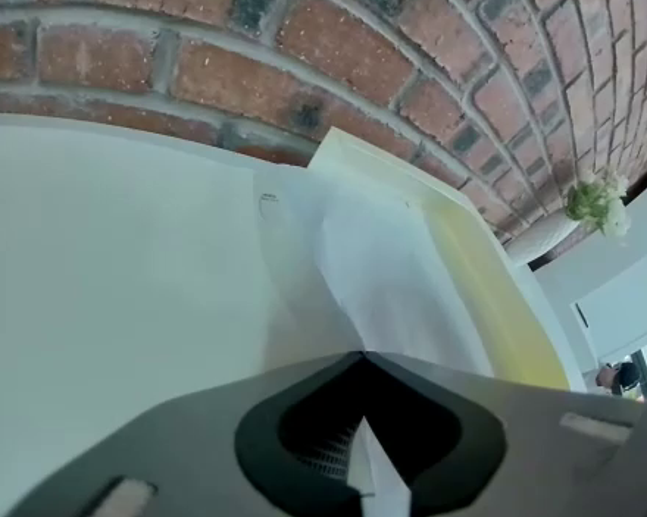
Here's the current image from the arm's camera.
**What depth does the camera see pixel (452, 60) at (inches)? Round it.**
About 5 inches.

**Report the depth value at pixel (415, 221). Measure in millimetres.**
About 224 millimetres.

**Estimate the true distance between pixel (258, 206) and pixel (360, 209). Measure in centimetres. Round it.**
About 9 centimetres.

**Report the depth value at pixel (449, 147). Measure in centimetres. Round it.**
About 22 centimetres.

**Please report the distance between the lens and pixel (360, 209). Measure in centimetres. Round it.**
About 19 centimetres.

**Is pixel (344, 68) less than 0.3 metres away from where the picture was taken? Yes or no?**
Yes.

